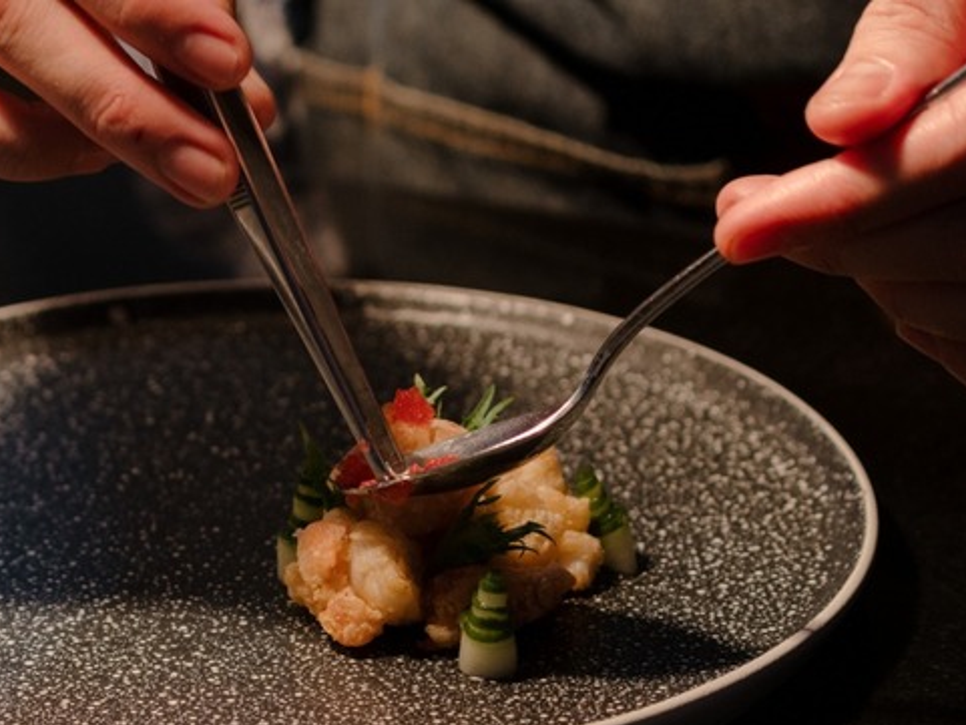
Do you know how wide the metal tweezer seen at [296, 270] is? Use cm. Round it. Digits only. 1
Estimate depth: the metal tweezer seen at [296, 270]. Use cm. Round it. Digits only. 56
